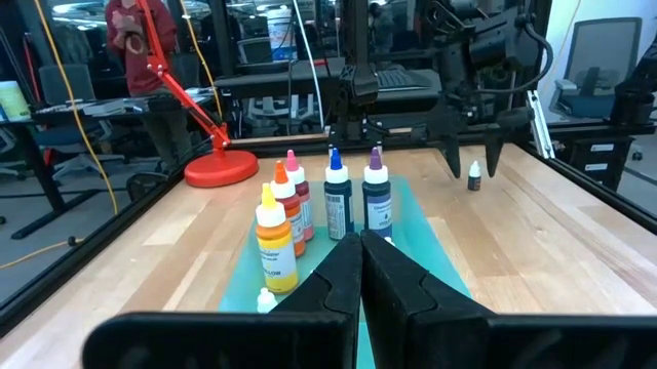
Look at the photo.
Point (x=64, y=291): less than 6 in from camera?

no

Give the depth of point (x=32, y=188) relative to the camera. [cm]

The camera is 239 cm from point (x=32, y=188).

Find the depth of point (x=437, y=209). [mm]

Close to 487 mm.

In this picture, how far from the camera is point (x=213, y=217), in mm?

520 mm or so.

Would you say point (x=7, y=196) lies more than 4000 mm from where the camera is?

no

